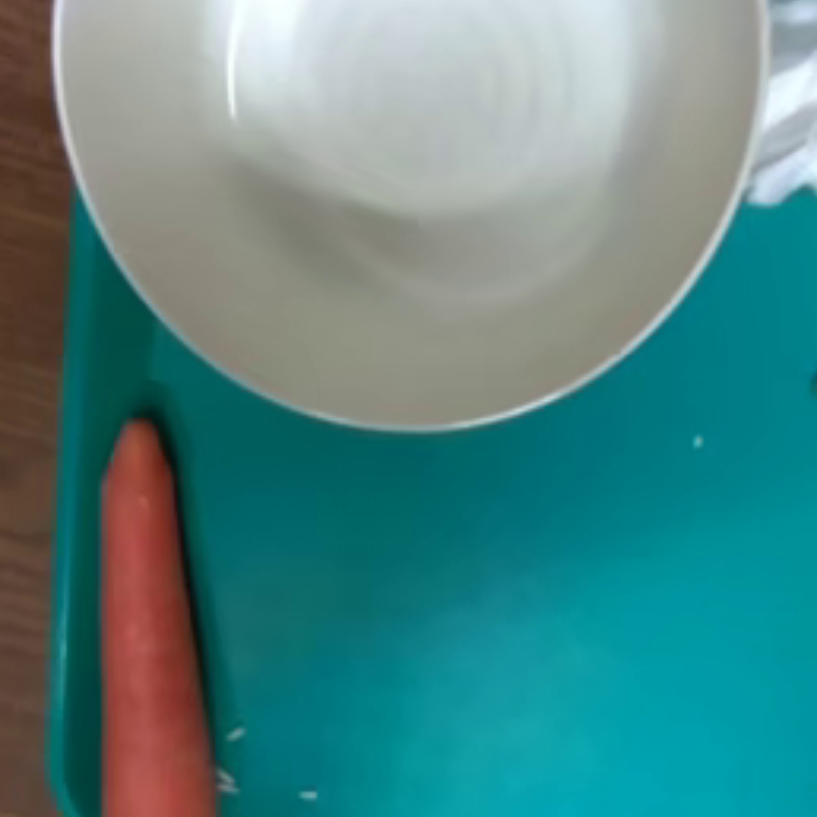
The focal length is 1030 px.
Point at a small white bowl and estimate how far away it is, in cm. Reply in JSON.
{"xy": [416, 169], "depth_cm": 21.5}
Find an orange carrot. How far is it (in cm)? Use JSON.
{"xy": [156, 663], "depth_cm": 25.8}
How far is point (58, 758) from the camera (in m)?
0.281
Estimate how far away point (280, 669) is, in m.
0.279
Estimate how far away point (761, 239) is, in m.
0.217
